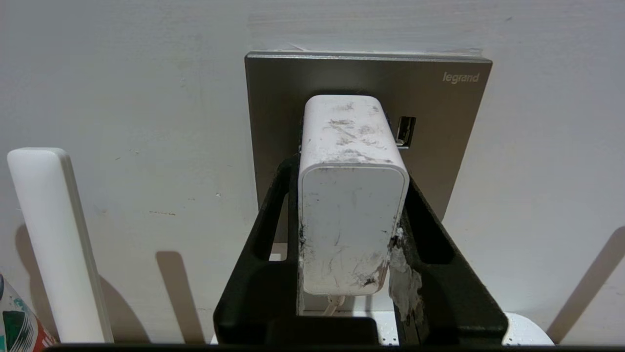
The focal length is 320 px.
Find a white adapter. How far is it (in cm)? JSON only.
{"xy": [352, 195], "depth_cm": 9.0}
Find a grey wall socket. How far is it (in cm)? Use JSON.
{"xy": [439, 98], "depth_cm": 12.0}
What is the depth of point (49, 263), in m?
0.090
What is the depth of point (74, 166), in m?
0.144
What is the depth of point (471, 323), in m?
0.064
